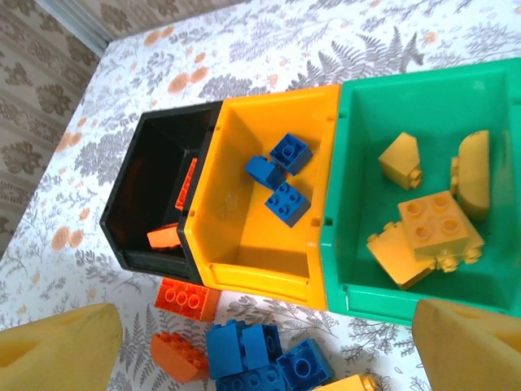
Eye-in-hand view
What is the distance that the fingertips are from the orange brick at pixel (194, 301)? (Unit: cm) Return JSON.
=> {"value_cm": 25}
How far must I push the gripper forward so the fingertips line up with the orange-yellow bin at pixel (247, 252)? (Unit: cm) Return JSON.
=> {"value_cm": 20}
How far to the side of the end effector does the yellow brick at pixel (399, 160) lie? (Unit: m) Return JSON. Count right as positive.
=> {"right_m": 0.11}
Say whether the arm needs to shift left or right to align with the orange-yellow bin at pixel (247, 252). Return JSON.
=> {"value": "left"}
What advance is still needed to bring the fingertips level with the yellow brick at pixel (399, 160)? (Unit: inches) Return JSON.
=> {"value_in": 7}
